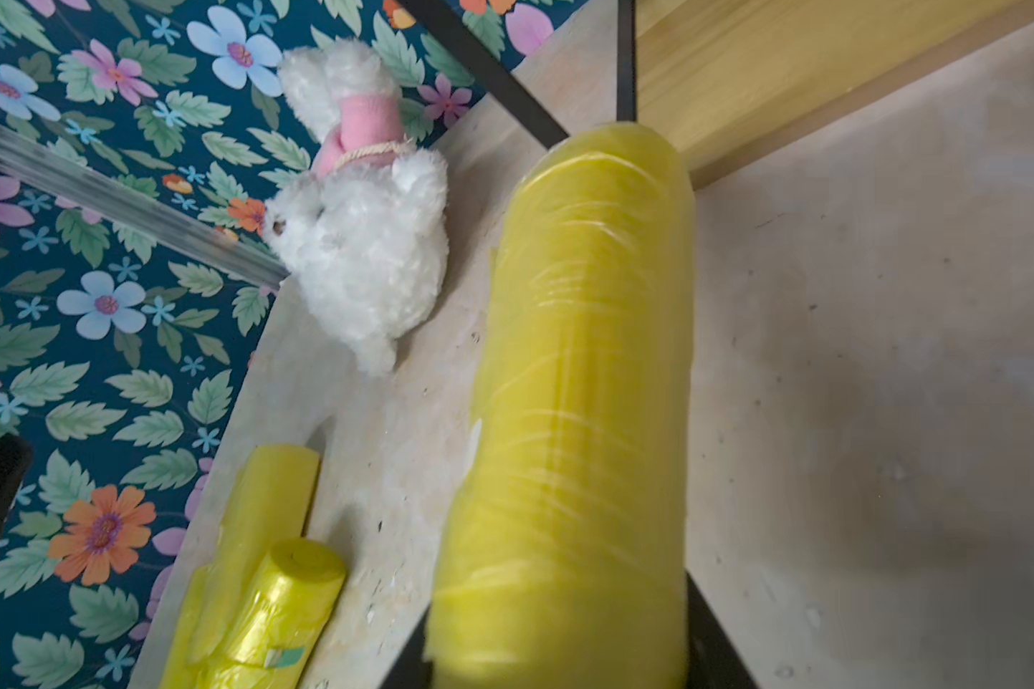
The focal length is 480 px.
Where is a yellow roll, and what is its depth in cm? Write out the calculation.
Location: (246, 679)
Endpoints: (223, 642), (299, 677)
Apparent size = √((299 − 223)² + (677 − 642)²) = 84 px
Actual size ≈ 4.6 cm
Depth = focal length × actual size / apparent size = 480 × 4.6 / 84 = 26.3 cm
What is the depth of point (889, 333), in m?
0.145
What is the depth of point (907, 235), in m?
0.152
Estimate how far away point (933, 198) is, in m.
0.151
